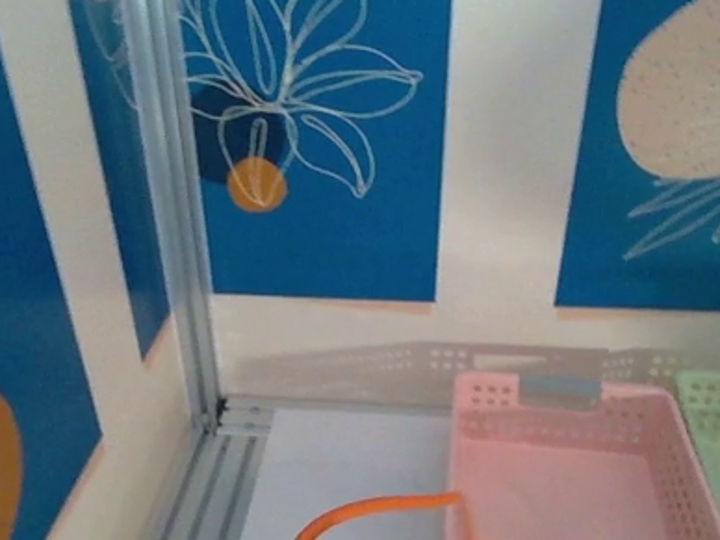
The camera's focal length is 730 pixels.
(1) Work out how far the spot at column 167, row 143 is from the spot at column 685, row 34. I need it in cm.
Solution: Roughly 47.5cm
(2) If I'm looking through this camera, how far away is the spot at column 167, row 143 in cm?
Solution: Roughly 72.1cm
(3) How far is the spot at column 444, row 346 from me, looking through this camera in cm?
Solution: Roughly 83.3cm
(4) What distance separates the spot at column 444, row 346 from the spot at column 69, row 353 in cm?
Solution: Roughly 43.0cm
